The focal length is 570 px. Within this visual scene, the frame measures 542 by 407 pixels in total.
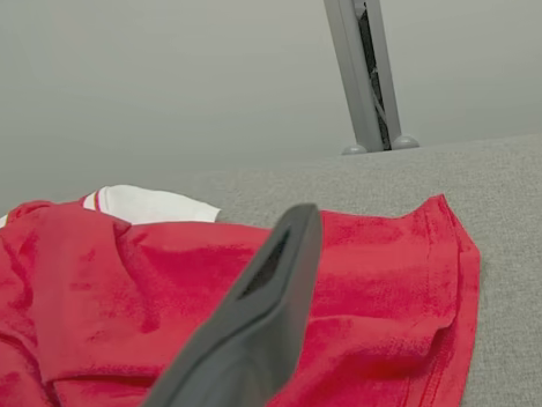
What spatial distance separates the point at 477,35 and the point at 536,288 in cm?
46.5

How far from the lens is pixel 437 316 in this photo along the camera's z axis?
0.934ft

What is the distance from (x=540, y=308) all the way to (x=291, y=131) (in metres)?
0.551

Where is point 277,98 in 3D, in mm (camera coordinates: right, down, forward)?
(9, -137, 774)

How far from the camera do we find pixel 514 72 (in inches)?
26.70

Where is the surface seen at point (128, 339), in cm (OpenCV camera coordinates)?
(-6.4, 6.3, 31.1)

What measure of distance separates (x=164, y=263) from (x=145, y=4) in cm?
47.7

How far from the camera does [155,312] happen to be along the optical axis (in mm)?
343

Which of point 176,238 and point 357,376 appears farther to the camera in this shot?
point 176,238

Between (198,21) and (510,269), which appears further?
(198,21)

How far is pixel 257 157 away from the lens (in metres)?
0.828

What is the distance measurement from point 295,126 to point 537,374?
57.9 centimetres

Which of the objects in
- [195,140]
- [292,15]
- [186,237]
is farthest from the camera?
[195,140]

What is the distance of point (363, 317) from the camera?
0.282 metres

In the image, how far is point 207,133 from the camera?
2.704 feet

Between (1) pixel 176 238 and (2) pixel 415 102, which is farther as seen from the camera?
(2) pixel 415 102

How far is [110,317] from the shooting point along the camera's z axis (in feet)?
1.062

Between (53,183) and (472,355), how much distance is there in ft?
2.506

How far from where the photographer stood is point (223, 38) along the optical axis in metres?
0.744

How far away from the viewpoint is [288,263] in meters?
0.095

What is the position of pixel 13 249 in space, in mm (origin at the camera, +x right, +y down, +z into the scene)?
(-164, 27, 439)

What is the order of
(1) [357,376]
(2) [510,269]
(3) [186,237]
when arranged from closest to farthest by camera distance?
(1) [357,376] → (2) [510,269] → (3) [186,237]

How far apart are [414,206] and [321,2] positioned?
0.393 m
